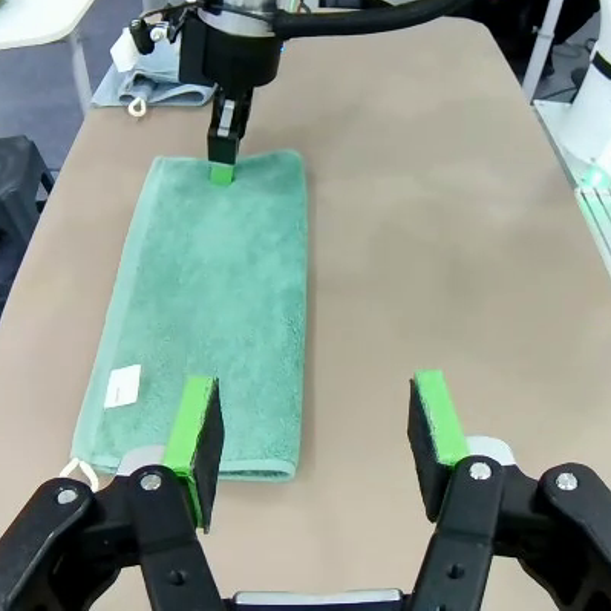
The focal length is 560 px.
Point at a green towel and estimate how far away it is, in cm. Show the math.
Pixel: (210, 293)
Endpoints: (109, 307), (303, 317)
Size in pixels = √((303 - 109)² + (317 - 307)²) = 194 px
True size ≈ 17.4 cm
Distance = focal length × true size / size in pixels = 560 × 17.4 / 194 = 50.2 cm
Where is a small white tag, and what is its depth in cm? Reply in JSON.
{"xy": [124, 380], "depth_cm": 42.7}
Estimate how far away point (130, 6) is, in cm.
284.0
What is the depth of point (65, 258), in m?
0.511
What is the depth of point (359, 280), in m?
0.510
